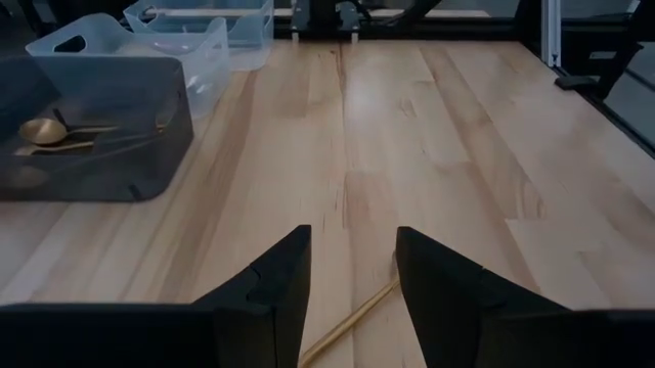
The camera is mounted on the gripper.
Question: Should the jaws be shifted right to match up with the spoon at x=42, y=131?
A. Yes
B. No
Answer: B

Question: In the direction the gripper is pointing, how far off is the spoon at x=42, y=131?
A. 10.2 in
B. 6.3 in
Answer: A

